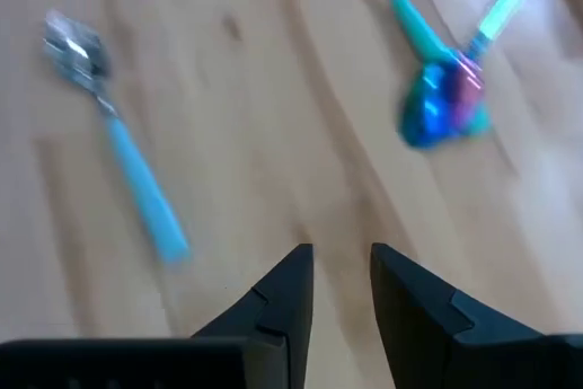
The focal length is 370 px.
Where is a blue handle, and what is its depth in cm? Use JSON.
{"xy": [152, 203], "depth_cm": 20.4}
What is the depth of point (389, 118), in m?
0.24
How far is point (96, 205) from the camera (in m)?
0.20
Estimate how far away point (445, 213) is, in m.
0.23
